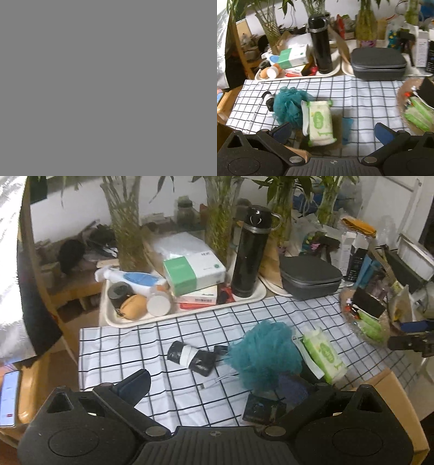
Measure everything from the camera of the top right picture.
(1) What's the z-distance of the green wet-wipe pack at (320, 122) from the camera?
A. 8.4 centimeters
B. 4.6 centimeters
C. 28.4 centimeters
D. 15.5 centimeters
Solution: C. 28.4 centimeters
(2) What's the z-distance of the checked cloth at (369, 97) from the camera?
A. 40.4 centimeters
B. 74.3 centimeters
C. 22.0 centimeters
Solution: A. 40.4 centimeters
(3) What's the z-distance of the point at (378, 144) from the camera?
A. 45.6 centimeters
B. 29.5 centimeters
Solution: B. 29.5 centimeters
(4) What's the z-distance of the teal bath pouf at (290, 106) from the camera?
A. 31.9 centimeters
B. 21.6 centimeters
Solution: A. 31.9 centimeters
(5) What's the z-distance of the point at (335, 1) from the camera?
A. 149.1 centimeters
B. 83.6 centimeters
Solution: B. 83.6 centimeters
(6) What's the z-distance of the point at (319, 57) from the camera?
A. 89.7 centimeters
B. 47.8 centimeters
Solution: B. 47.8 centimeters
